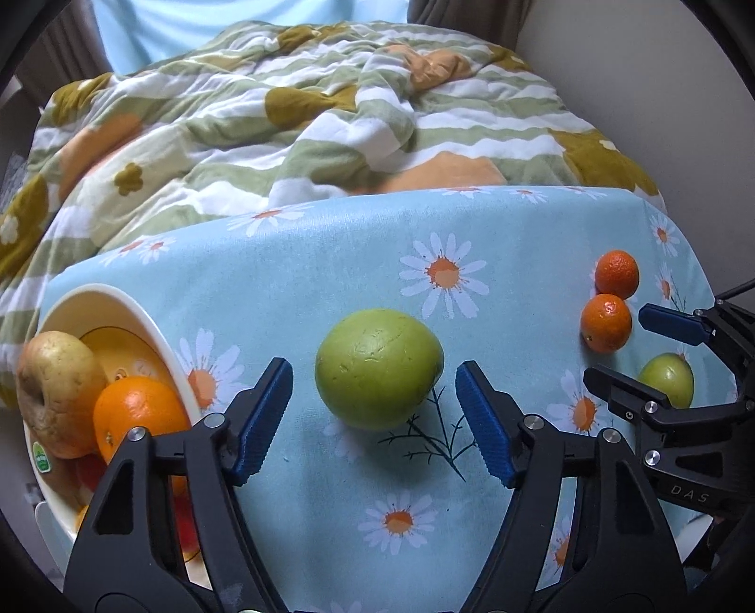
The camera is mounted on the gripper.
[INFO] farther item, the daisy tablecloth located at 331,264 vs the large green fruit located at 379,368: the daisy tablecloth
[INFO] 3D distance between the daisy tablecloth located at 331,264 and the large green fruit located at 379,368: 3 inches
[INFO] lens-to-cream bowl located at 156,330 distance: 4 inches
